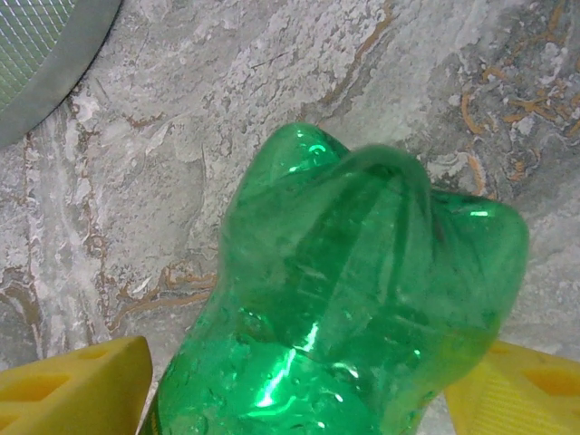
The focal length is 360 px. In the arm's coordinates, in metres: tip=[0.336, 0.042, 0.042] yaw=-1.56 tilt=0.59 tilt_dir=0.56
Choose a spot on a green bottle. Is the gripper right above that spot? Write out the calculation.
Green bottle: at (369, 283)
Going straight down, the gripper lands at: (295, 351)
Gap right in the image ≈ 0.022 m
Gap up in the image ≈ 0.022 m
Image right, in the arm's axes = (cos(yaw), sin(yaw)) = (cos(-1.56), sin(-1.56)) = (0.011, -1.000)
Image up, in the arm's axes = (-sin(yaw), cos(yaw)) = (1.000, 0.011)
Move = gap right · image right + gap up · image up = 0.022 · (0.011, -1.000) + 0.022 · (1.000, 0.011) = (0.022, -0.022) m
Target = tip + move = (0.336, 0.042) + (0.022, -0.022) = (0.358, 0.020) m
Length of the move = √(0.022² + (-0.022)²) = 0.031 m
Lined up (within 0.02 m)? 0.031 ≥ 0.02, so no
